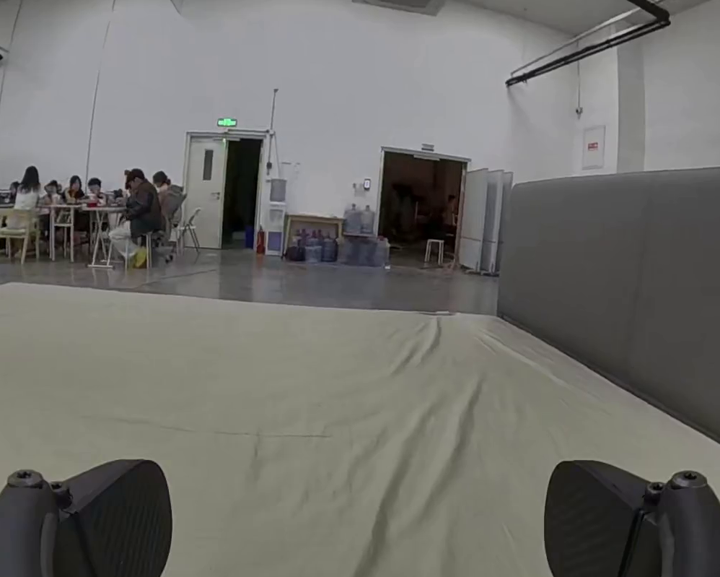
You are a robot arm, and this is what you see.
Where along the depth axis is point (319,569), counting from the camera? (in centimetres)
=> The camera is 34 centimetres from point (319,569).
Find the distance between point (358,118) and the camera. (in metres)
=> 6.81 metres, roughly.
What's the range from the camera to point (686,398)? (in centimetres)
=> Around 62 centimetres.
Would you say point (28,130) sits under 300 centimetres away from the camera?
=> No.
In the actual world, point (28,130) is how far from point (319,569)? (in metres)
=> About 8.90 metres apart.
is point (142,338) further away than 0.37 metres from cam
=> Yes.
